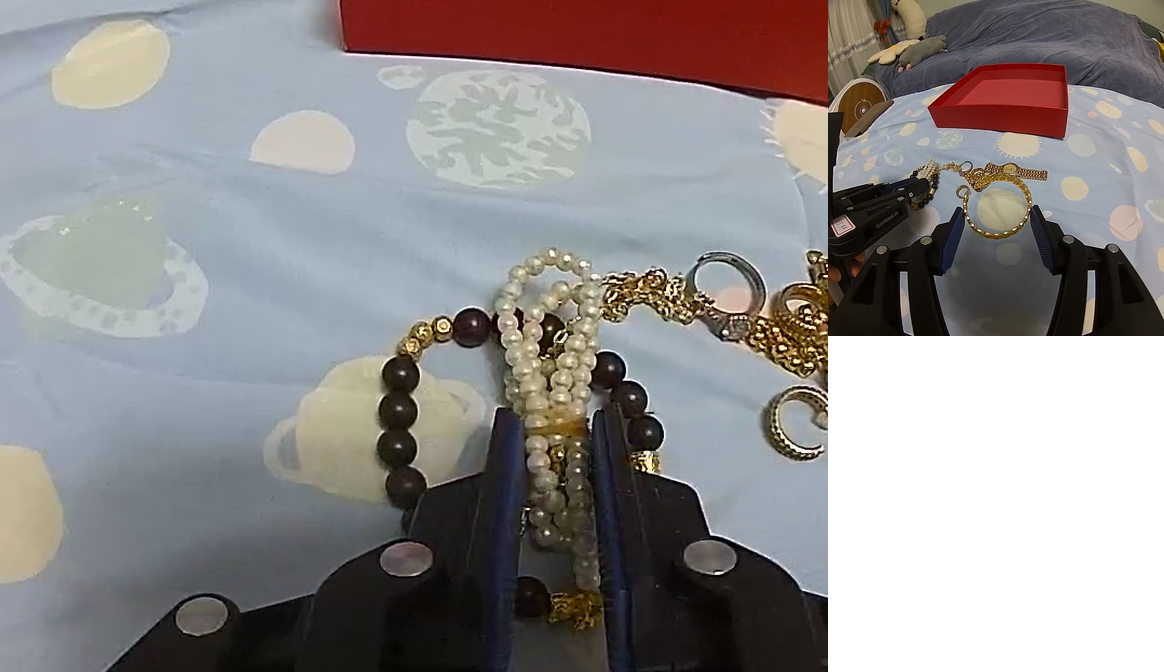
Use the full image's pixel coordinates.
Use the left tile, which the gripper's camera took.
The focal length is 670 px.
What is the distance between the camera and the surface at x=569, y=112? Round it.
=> 7 inches or so.
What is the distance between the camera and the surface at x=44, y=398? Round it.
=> 6 inches or so.
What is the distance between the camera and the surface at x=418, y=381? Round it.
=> 6 inches or so.
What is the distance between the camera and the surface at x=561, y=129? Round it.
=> 7 inches or so.
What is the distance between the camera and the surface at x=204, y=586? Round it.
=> 5 inches or so.
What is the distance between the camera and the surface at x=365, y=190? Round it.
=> 7 inches or so.
